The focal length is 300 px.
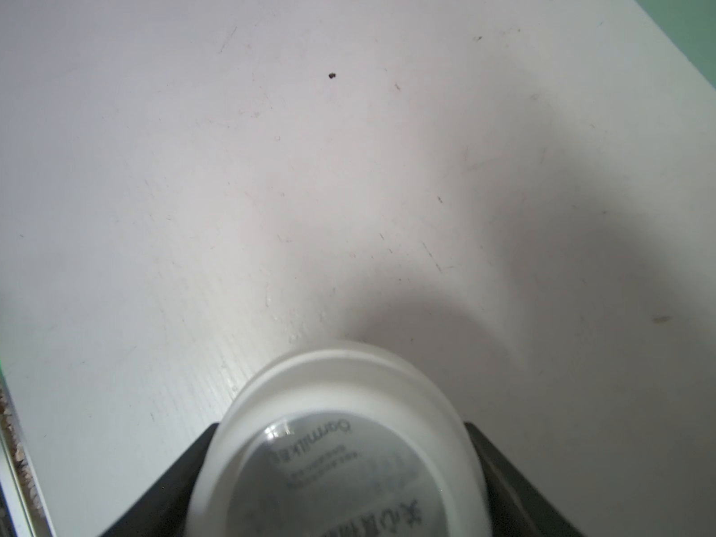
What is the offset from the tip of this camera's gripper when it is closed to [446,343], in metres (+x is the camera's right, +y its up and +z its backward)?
(0.047, 0.018, -0.047)

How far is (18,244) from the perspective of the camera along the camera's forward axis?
0.146 metres

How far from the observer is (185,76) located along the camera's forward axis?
0.161m

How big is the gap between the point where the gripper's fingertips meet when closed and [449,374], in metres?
0.065

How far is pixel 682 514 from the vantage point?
13.5 cm

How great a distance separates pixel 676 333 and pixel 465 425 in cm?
10.4

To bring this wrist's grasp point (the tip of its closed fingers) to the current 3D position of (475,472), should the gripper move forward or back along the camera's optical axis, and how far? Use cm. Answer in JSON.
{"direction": "back", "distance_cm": 2.0}

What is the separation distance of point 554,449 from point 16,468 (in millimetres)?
250

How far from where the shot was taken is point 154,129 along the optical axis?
156 mm

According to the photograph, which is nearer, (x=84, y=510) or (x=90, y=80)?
(x=84, y=510)

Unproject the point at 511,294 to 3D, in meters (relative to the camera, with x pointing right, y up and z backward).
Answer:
(0.071, -0.011, -0.147)

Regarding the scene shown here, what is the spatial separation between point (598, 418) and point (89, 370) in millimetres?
236

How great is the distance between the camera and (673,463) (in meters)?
0.138

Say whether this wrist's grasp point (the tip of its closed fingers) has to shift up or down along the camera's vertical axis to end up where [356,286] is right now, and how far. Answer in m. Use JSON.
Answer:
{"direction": "up", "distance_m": 0.042}

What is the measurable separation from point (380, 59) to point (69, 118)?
6.90 inches

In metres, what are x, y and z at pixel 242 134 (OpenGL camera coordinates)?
(-0.062, 0.067, -0.157)

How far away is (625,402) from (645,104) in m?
0.137

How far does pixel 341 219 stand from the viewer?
15.0 cm

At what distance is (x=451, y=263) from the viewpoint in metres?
0.148

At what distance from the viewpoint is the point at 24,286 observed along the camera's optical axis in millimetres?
143

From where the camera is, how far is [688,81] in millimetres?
165

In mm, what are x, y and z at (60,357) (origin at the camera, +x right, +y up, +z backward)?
(-146, -41, -138)

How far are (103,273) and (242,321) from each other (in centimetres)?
7.7

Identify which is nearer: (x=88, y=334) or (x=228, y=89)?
(x=88, y=334)
